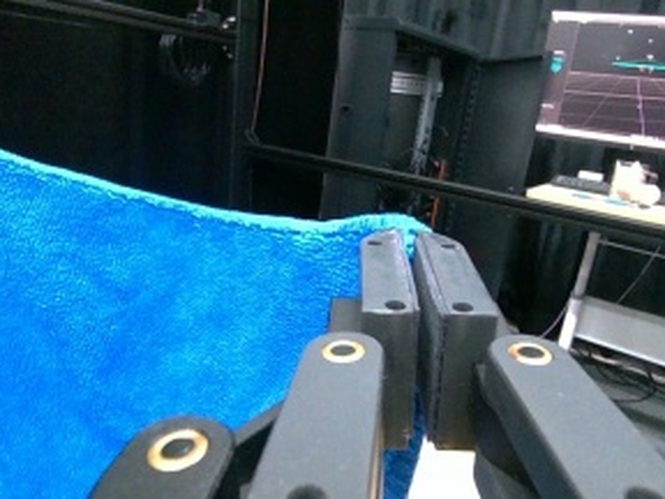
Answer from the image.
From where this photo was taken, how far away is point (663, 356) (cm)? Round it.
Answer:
144 centimetres
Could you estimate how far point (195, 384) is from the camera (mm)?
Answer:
170 millimetres
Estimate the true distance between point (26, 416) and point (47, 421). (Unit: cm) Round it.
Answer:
1 centimetre
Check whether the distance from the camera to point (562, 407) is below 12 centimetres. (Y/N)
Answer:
Y
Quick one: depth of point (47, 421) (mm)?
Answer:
200 millimetres
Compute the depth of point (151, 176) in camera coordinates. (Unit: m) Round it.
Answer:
1.43 metres
